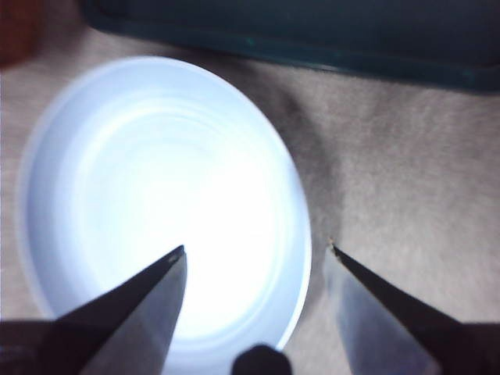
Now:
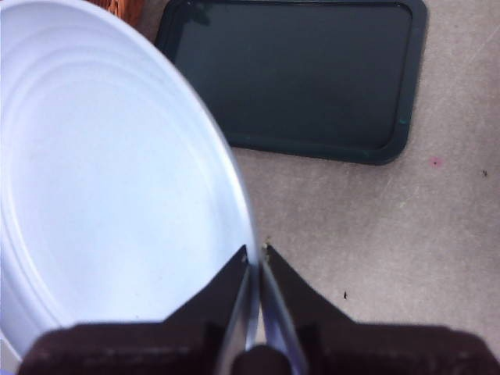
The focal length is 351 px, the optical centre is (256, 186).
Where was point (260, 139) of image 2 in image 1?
[271, 43]
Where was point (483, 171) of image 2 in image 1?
out of view
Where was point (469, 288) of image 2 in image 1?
out of view
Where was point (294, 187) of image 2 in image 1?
[327, 133]
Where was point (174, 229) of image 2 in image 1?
out of view
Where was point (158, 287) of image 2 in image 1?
out of view
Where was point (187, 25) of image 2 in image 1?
out of view
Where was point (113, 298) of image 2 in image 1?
out of view
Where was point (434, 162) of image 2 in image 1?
out of view
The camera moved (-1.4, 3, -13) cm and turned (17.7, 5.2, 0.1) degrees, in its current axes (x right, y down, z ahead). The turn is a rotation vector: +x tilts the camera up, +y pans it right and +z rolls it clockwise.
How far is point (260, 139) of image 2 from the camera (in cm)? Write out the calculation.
In image 1: (271, 43)
Lens distortion: small
With the camera's turn undone = (271, 43) rotated by (-17.7, -5.2, -0.1) degrees = (239, 159)
Disparity in x = 239 - 260 = -21 px
Pixels from centre = 239 - 256 = -17 px
Depth = (focal length × move right - pixels from centre × move ahead) / disparity = (351 × (-1.4) - (-17) × (-13)) / (-21) = (-491.4 - 221) / (-21) = -712.4 / (-21) = 33.9 cm
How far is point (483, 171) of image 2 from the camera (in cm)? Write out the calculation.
In image 1: out of view, so can't triangulate
Depth by eye ≈ 28.6 cm
